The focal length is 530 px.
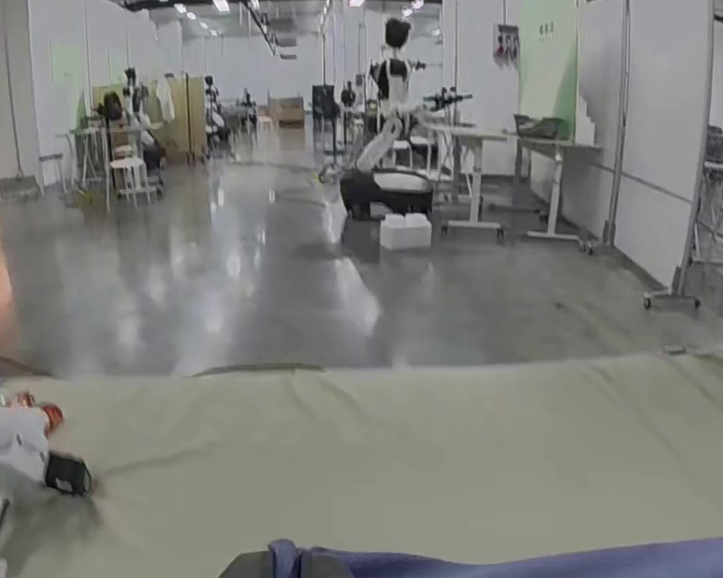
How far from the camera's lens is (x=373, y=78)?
151.81 inches

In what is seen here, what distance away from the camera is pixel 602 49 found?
10.868 ft

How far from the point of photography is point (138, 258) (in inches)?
128.89

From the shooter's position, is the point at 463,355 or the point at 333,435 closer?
the point at 333,435

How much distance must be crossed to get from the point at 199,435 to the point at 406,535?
0.352 metres

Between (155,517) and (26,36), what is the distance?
6588 mm

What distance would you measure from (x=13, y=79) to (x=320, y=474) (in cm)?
665.0

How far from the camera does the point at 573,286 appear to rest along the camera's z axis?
290.5 cm

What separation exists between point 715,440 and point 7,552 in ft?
3.485

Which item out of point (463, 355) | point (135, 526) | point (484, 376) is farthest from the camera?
point (463, 355)

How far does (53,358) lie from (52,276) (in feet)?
4.150

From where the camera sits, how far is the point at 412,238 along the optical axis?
3439 millimetres

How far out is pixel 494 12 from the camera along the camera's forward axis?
5.242 metres

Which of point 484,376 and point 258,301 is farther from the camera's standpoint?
point 258,301

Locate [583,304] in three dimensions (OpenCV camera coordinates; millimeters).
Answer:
(1163, 67, 2647)

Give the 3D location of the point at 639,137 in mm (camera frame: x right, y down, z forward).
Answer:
(1749, -951, 2989)

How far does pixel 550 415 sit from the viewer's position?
0.836 metres

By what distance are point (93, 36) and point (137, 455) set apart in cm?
699.2

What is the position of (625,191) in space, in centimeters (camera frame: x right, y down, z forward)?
(173.9, -65.3, 321.9)

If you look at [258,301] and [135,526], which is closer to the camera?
[135,526]

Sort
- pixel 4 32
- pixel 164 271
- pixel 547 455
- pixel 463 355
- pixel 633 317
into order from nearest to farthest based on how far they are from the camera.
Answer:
1. pixel 547 455
2. pixel 463 355
3. pixel 633 317
4. pixel 164 271
5. pixel 4 32

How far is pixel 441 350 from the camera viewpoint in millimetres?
2132

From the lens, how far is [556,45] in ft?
11.709
